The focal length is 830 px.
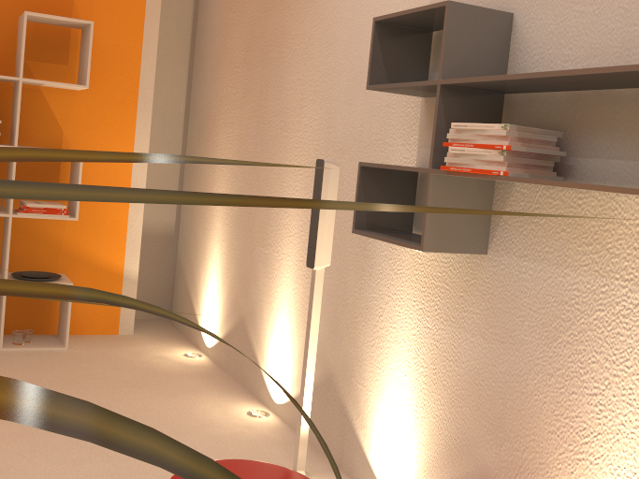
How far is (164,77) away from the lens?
6030mm

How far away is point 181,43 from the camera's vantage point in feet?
19.9

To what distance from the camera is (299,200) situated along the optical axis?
225 millimetres

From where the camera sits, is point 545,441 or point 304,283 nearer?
point 545,441

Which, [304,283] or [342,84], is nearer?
[342,84]

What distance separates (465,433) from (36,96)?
3.65 m

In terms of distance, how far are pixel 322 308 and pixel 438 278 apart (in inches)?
37.7

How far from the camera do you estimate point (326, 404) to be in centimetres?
375

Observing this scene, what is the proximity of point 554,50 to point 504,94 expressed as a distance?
0.83 ft

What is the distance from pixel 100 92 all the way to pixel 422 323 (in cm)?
319

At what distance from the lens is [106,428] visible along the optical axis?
0.95ft

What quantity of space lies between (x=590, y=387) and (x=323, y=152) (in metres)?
1.94

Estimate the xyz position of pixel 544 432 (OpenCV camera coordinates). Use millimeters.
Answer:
(658, 565, 2458)

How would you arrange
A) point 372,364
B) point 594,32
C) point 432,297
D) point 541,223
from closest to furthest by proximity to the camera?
1. point 594,32
2. point 541,223
3. point 432,297
4. point 372,364

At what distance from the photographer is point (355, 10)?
12.0 ft

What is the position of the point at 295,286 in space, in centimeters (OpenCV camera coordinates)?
(-12, 23, 412)

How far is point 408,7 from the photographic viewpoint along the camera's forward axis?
10.7ft

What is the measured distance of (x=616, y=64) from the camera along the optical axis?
2.25m

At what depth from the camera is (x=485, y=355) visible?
8.95 feet

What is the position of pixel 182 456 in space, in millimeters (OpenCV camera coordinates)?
(-50, 78, 304)

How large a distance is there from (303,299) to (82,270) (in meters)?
2.08

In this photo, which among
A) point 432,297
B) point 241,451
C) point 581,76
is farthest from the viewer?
point 241,451
